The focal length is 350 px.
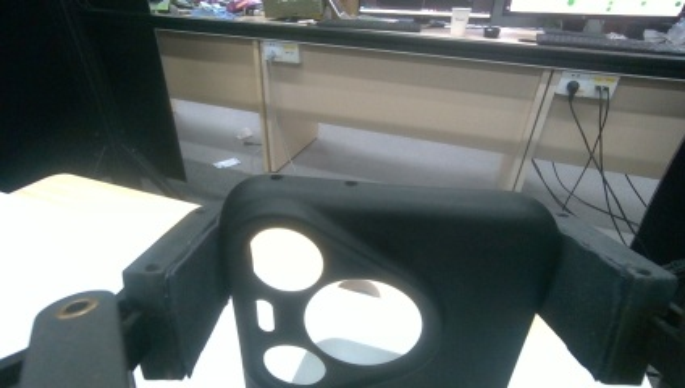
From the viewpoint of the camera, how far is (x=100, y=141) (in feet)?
4.63

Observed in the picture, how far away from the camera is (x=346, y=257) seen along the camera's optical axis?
0.259ft

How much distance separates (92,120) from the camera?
1.36 meters

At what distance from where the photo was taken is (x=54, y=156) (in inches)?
51.58

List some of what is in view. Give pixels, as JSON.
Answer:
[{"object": "black phone case", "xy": [380, 283]}]

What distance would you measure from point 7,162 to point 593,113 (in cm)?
201.7

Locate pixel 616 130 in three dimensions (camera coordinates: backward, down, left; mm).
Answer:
(-1224, -226, -962)

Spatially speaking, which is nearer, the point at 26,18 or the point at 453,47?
the point at 453,47

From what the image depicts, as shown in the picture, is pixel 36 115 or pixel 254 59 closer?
pixel 36 115

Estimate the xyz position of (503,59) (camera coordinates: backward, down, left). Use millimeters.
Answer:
(-937, -364, -431)

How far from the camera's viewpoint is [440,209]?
0.08m

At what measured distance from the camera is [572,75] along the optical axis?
1.21 meters

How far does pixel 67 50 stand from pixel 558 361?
5.288ft

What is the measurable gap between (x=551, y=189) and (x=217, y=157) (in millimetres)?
1726

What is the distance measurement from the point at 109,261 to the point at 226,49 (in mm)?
1458

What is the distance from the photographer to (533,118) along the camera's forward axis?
134.2 centimetres

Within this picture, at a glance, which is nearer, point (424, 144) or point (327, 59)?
point (327, 59)

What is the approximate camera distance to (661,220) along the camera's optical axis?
103.8 centimetres
